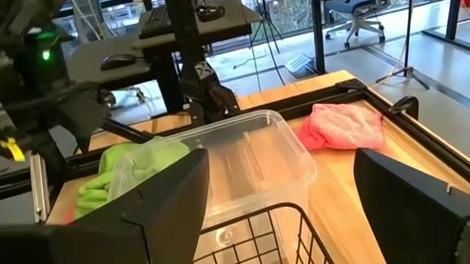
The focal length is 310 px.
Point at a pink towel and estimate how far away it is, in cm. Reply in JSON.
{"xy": [341, 127], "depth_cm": 63.3}
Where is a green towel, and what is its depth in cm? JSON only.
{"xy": [154, 158], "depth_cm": 50.5}
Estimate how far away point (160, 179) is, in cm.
7.9
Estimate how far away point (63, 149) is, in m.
0.76
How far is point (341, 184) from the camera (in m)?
0.54
